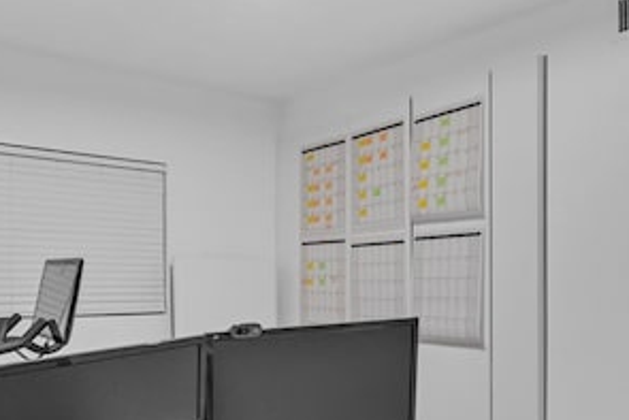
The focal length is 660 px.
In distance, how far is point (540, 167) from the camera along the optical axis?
3251 millimetres

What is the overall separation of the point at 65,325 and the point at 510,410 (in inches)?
84.7

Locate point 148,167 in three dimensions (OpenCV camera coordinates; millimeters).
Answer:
(-1070, -256, 4287)

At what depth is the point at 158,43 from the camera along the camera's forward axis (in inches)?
150

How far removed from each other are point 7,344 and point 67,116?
1.97 m

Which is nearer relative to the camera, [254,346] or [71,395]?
[71,395]

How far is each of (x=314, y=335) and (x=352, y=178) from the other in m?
2.75

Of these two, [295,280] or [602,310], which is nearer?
[602,310]

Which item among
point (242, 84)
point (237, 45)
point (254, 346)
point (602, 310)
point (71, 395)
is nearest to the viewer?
point (71, 395)

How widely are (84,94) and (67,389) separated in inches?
124

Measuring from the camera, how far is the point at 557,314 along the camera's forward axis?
10.2 ft

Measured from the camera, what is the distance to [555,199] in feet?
10.4

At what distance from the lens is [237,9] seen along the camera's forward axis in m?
3.37

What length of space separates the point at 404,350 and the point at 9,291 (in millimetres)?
2752

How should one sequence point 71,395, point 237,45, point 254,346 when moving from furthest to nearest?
point 237,45, point 254,346, point 71,395

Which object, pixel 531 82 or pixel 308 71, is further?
pixel 308 71

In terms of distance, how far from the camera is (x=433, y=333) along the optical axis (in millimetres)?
3681

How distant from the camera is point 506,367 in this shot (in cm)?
329

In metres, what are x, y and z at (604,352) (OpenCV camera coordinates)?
(1.28, 0.64, 2.92)

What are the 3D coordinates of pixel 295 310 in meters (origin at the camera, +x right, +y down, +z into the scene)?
(-0.14, 0.73, 4.68)

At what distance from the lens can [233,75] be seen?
14.4 ft

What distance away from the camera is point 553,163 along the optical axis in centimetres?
321

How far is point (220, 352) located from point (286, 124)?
3584 millimetres
